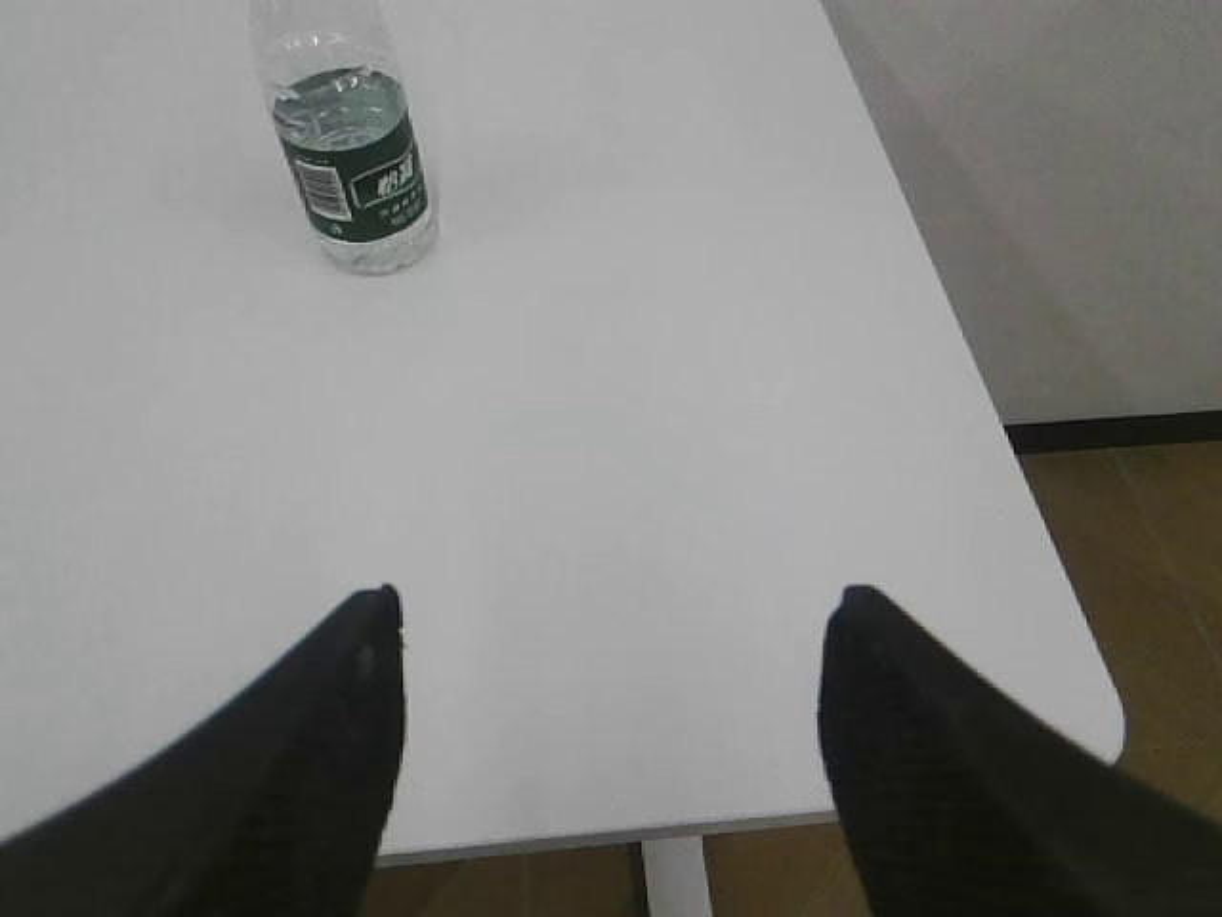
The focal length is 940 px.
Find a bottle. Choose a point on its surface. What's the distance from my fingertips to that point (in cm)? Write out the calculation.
Where the fingertips would meet: at (607, 620), depth ~ 12.1 cm
Bottle: at (348, 151), depth ~ 38.5 cm
Forward = object depth - fingertip depth = 38.5 - 12.1 = 26.4 cm
Right of the fingertips ~ -10.8 cm
Down from the fingertips ~ -13.6 cm
Straight-line distance = sqrt(forward**2 + right**2 + down**2) = sqrt(26.4**2 + (-10.8)**2 + (-13.6)**2) = 31.6 cm
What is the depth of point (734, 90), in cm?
54.2
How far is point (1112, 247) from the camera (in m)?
0.927
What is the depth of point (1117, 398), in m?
1.147
